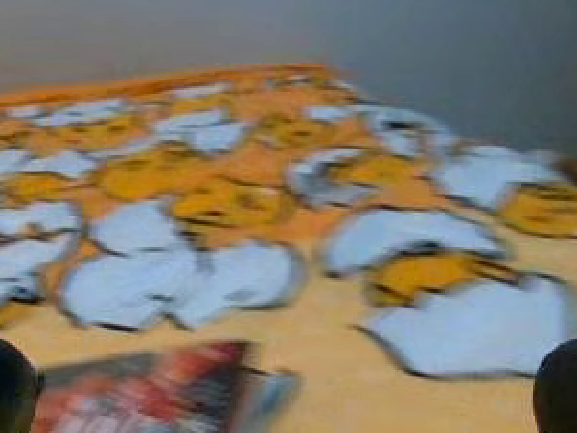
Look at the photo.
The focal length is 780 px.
Between the spot at pixel (131,416) and the spot at pixel (229,248), the one lying at greater depth is the spot at pixel (229,248).
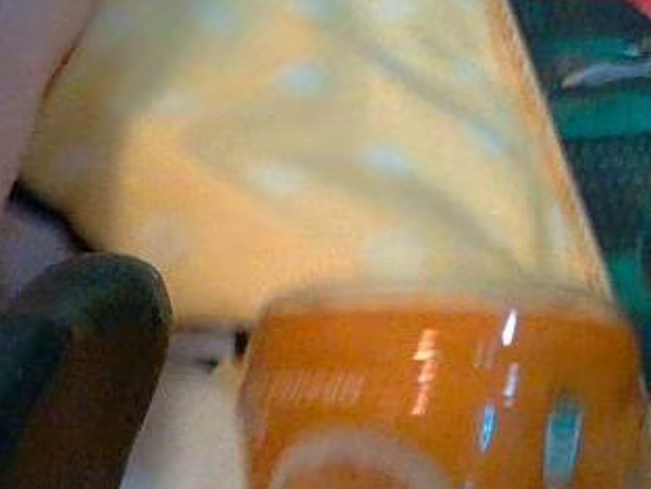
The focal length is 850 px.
Between the spot at pixel (94,211) and the spot at pixel (568,373), the one lying at greater depth is the spot at pixel (94,211).
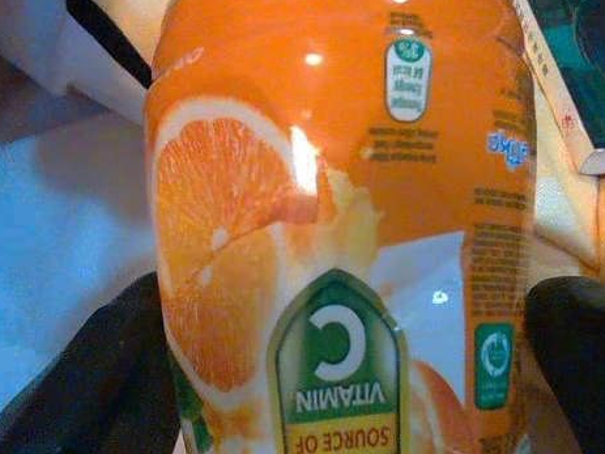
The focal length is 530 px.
Between the spot at pixel (85,270) and the spot at pixel (457,357), the one lying at greater depth is the spot at pixel (85,270).
